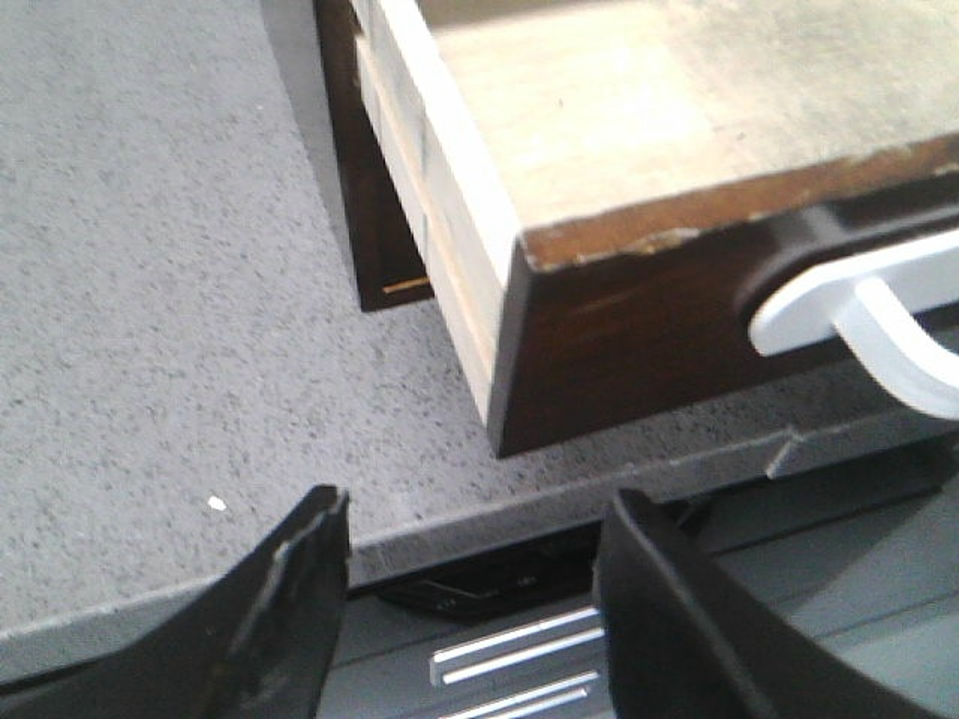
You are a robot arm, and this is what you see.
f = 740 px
**How much up or down, in gripper terms, separates the jaws' aim from the drawer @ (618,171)?**
Up: 3.5 cm.

**Please say distance from gripper finger tip until the white bracket.**
10.0 cm.

**If the gripper were to line up with the drawer, would it shift left or right?**
Right.

**How far forward of the tool tip is the drawer, along the tool axis?**
14.8 cm.

